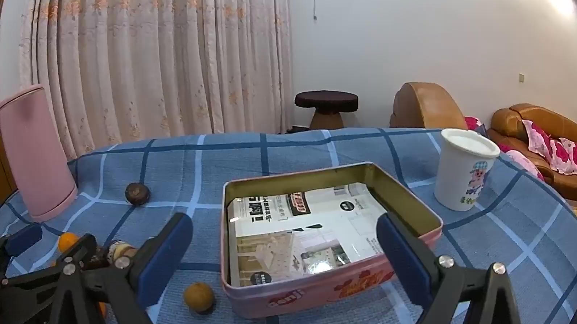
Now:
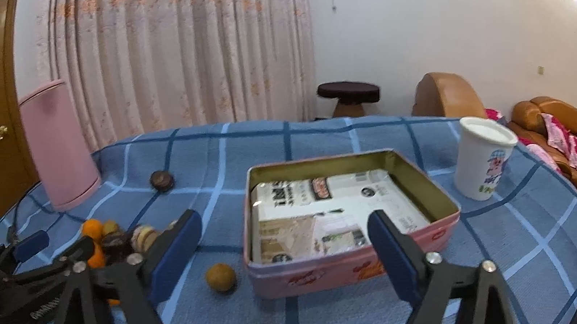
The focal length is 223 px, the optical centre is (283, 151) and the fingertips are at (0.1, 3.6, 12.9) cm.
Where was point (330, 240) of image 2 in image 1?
[309, 256]
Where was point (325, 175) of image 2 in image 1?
[303, 189]
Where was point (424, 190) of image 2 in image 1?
[405, 203]
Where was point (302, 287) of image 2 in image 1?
[283, 306]
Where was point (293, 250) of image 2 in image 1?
[272, 268]
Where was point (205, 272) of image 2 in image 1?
[183, 291]
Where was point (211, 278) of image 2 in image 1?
[189, 298]
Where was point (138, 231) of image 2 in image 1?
[114, 247]
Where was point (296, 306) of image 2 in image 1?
out of view
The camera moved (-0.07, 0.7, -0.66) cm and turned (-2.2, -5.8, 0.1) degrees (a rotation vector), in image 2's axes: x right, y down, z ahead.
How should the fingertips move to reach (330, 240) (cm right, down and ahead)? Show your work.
Match in image 1: (309, 256)
Lens distortion: small
With the camera's turn undone = (309, 256) rotated by (2.2, 5.8, -0.1) degrees = (332, 247)
Parallax in y = 247 − 240 = 7 px, too small to triangulate
Estimated depth ≈ 20.9 cm
Right of the camera ≈ 4.8 cm
Down from the camera ≈ 8.9 cm
Offset = (right, down, depth) − fingertips = (4.8, 8.9, 20.9) − (0.1, 3.6, 12.9) = (4.7, 5.3, 8.0) cm
Between the fingers? no
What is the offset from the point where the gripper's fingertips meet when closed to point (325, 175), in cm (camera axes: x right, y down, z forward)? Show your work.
Match in image 1: (303, 189)
Lens distortion: small
With the camera's turn undone = (303, 189) rotated by (2.2, 5.8, -0.1) degrees = (326, 181)
Parallax in y = 181 − 175 = 6 px, too small to triangulate
Estimated depth ≈ 29.1 cm
Right of the camera = (x − centre x) × depth ÷ focal length = (325 − 283) × 29.1 ÷ 223 = 5.5 cm
Down from the camera = (y − centre y) × depth ÷ focal length = (175 − 151) × 29.1 ÷ 223 = 3.1 cm
Offset = (right, down, depth) − fingertips = (5.5, 3.1, 29.1) − (0.1, 3.6, 12.9) = (5.4, -0.5, 16.2) cm
Between the fingers? no
